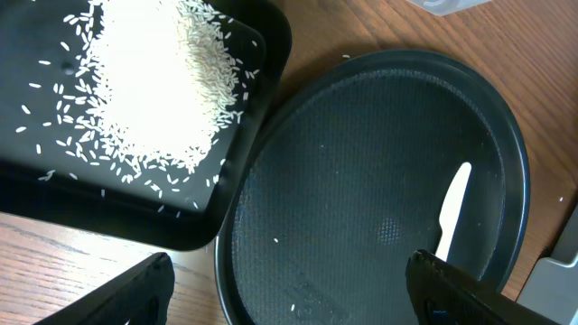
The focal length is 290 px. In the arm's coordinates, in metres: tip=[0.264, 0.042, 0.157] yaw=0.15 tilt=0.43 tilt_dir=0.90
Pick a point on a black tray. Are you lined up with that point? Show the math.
Black tray: pixel (63, 201)
Spot straight below the gripper: (229, 170)
Offset right in the image ≈ -0.119 m
Offset up in the image ≈ -0.015 m
Image right, in the arm's axes = (cos(yaw), sin(yaw)) = (cos(0.15), sin(0.15)) = (0.989, 0.149)
Image up, in the arm's axes = (-sin(yaw), cos(yaw)) = (-0.149, 0.989)
Move = offset right * image right + offset up * image up = -0.119 * (0.989, 0.149) + (-0.015) * (-0.149, 0.989) = (-0.115, -0.033) m
Goal = tip + move = (0.264, 0.042) + (-0.115, -0.033) = (0.149, 0.009) m
Distance to move = sqrt((-0.115)^2 + (-0.033)^2) = 0.120 m
Lined up (within 0.02 m)? 0.120 >= 0.02, so no
